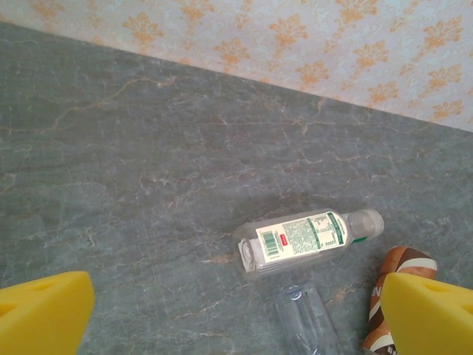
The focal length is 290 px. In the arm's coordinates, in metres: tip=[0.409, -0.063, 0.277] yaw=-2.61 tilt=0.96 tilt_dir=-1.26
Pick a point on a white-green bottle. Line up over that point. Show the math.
White-green bottle: pixel (279, 244)
Going straight down, the gripper lands at: (167, 315)
Offset right in the image ~ 0.107 m
Offset up in the image ~ 0.069 m
Image right, in the arm's axes = (cos(yaw), sin(yaw)) = (cos(-2.61), sin(-2.61)) = (-0.862, -0.507)
Image up, in the arm's axes = (-sin(yaw), cos(yaw)) = (0.507, -0.862)
Move = offset right * image right + offset up * image up = 0.107 * (-0.862, -0.507) + 0.069 * (0.507, -0.862) = (-0.057, -0.114) m
Goal = tip + move = (0.409, -0.063) + (-0.057, -0.114) = (0.352, -0.177) m
Distance to move = sqrt((-0.057)**2 + (-0.114)**2) = 0.127 m
Lined up before moving (within 0.02 m)? 0.127 >= 0.02, so no
